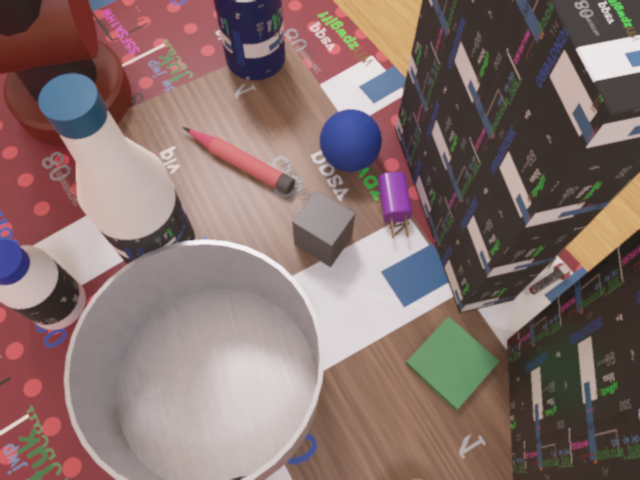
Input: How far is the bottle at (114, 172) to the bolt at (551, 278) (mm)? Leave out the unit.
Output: 362
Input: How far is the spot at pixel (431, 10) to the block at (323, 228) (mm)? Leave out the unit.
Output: 181
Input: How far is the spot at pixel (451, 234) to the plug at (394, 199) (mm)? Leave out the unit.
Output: 67
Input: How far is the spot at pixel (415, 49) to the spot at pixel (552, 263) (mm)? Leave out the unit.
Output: 222
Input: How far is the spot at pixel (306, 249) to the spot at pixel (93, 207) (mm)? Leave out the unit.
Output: 196
